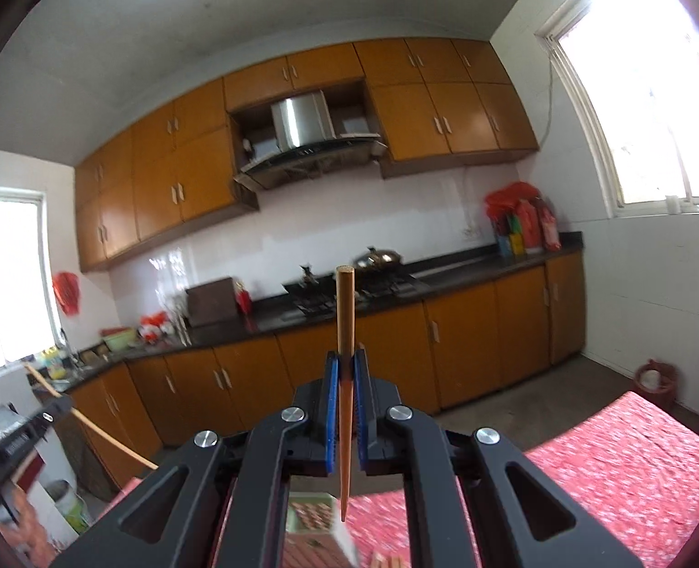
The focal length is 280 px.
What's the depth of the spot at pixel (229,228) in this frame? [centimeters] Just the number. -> 189
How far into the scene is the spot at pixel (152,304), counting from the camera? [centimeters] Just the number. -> 194
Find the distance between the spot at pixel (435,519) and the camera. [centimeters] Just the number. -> 4
